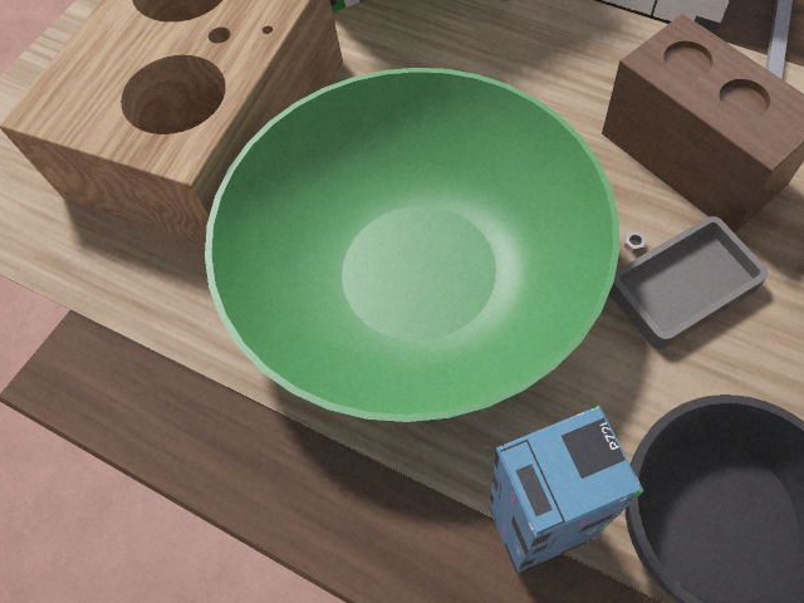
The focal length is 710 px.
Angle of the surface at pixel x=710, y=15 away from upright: 17 degrees
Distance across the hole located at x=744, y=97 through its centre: 2.4 cm
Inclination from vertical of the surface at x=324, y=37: 0 degrees
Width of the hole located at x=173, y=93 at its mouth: 5.1 cm
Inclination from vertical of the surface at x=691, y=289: 90 degrees
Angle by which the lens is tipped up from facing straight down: 27 degrees
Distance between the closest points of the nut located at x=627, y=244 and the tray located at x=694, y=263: 0.6 cm
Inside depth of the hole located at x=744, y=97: 0.5 cm
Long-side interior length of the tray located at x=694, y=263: 6.2 cm
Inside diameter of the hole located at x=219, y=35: 1.1 cm
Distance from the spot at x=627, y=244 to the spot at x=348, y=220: 14.7 cm
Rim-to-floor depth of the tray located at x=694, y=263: 0.9 cm
